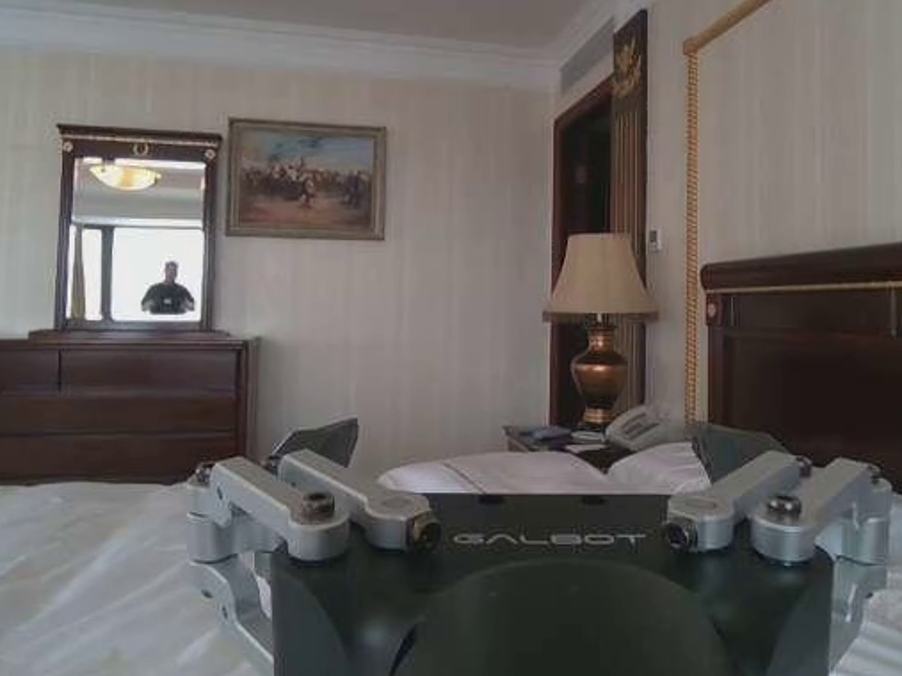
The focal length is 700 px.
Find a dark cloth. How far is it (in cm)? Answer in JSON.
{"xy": [162, 299], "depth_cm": 338.9}
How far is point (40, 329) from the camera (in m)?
3.251
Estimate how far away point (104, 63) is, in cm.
339.0
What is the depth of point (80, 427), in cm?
287.1
